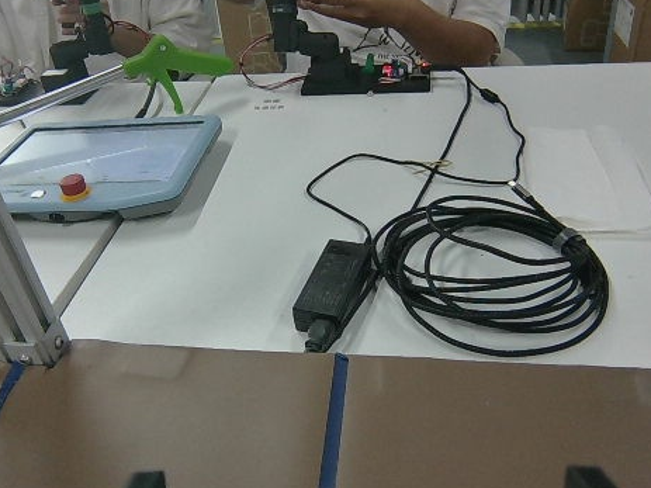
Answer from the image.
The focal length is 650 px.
**Question:** Need to know how much deeper the point at x=177, y=341 is than the point at x=125, y=471. Use cm. Number only.
**Answer:** 19.8

**Question:** i need the depth for the point at x=610, y=339
Use cm. Number only.
**Answer:** 56.3

**Question:** Which has more distance from the camera: the point at x=153, y=125 or the point at x=536, y=438?
**Answer:** point at x=153, y=125

**Question:** If I'm looking through this camera, how far away is the point at x=135, y=177? Use cm. Number only.
**Answer:** 78.3

**Question:** I'm wondering how far the point at x=536, y=438 is from the point at x=610, y=339. Use cm. Number only.
**Answer:** 19.9

